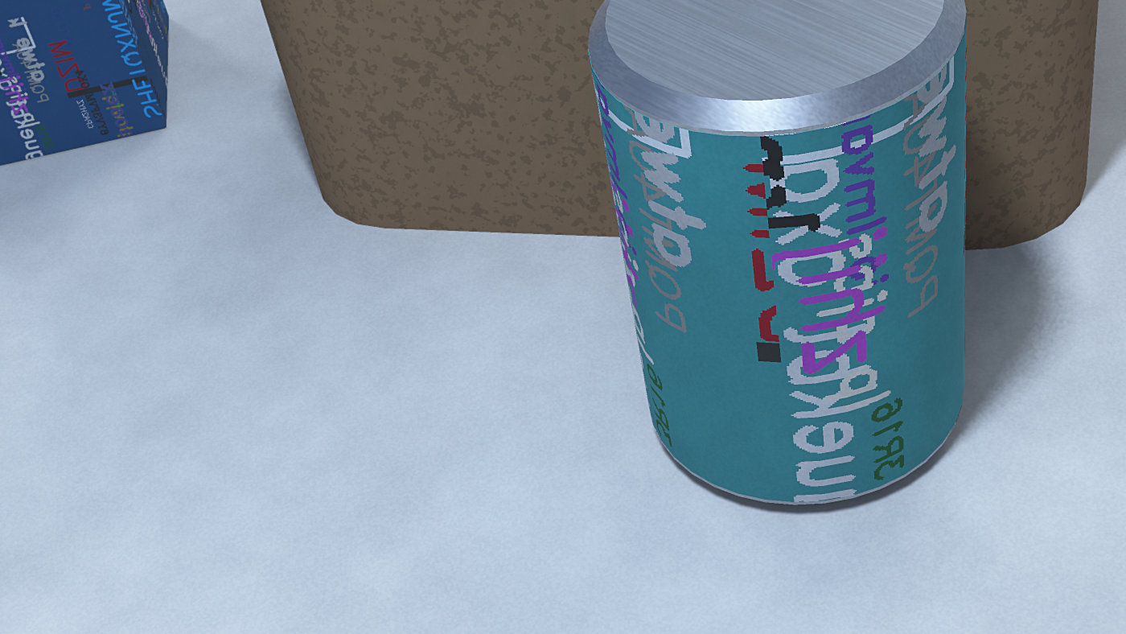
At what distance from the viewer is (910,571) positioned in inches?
14.02

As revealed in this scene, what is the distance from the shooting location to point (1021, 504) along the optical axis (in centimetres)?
36.5

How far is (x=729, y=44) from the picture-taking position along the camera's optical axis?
318 mm

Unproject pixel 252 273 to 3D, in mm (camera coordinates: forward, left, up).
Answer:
(468, 87, 12)

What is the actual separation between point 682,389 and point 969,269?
0.10 metres

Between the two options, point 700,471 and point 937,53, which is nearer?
point 937,53

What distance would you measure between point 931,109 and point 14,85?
0.31 m

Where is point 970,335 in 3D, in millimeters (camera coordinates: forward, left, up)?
(406, -99, -5)

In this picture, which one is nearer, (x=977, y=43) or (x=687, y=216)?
(x=687, y=216)

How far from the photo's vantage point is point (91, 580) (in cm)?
39.1

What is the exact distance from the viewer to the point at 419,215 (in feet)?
1.53

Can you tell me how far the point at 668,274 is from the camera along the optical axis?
33.9 centimetres

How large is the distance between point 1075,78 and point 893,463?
0.11 m

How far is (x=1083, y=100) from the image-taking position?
41.2 centimetres

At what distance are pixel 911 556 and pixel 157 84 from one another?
0.29 m

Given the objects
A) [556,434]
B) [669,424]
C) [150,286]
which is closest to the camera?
[669,424]

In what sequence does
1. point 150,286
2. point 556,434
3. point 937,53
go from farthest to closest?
1. point 150,286
2. point 556,434
3. point 937,53

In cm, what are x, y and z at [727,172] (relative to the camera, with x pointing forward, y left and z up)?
(31.1, -3.1, 2.7)

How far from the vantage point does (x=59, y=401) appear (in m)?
0.44

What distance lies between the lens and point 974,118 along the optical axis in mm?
402

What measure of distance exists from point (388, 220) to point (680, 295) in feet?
0.50

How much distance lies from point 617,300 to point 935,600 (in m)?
0.12
